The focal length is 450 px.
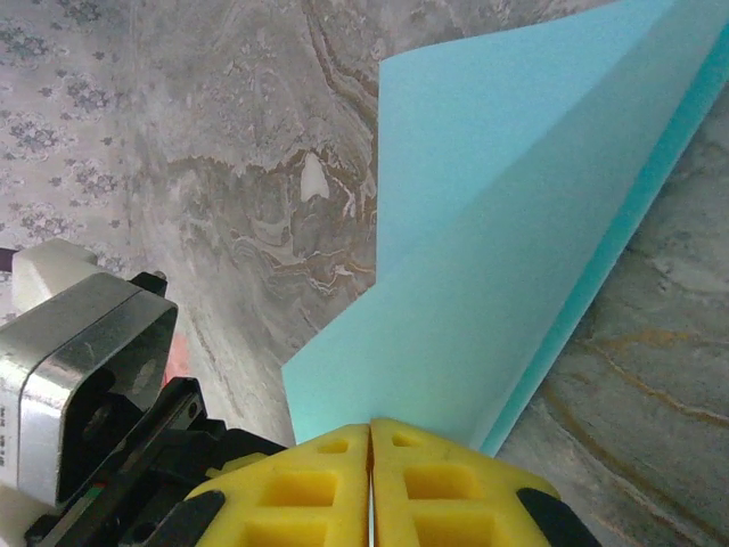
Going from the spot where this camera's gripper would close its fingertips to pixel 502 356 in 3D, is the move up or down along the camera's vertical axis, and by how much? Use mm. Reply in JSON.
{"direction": "up", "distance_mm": 18}

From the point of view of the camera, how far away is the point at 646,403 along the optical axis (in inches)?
2.99

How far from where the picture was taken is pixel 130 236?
0.59 m

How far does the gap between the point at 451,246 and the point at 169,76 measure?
32.0 cm

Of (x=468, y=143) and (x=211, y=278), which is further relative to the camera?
(x=211, y=278)

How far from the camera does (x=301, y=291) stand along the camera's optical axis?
0.599 ft

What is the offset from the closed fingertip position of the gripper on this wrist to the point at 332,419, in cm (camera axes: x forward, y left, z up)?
(1.1, 0.9, 0.1)

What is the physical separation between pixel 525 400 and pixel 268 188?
5.76 inches

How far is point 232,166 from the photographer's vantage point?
23.6 centimetres

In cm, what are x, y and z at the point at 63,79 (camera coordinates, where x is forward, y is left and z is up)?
(57.1, 39.3, 25.3)

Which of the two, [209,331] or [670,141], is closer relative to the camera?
[670,141]

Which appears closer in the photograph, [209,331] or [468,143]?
[468,143]

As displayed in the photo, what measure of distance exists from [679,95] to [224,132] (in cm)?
22.0

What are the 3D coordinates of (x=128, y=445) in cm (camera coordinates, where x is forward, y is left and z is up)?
(15.2, 8.2, -5.9)

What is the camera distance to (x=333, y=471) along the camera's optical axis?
70mm

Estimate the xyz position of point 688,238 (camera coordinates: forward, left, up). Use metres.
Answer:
(0.069, -0.050, 0.005)

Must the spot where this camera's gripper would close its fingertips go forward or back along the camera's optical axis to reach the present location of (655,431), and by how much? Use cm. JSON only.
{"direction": "back", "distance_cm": 1.8}

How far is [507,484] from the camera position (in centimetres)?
6.5

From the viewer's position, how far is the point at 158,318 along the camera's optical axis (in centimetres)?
11.4

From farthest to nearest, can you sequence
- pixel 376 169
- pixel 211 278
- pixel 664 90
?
pixel 211 278, pixel 376 169, pixel 664 90

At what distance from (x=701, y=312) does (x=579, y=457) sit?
3.7 cm

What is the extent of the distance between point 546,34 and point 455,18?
0.03 meters

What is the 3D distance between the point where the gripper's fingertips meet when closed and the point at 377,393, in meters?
0.01

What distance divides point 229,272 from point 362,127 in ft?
0.49

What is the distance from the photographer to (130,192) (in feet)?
1.80

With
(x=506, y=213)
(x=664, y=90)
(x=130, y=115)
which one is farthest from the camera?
(x=130, y=115)

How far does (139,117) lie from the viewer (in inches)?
17.90
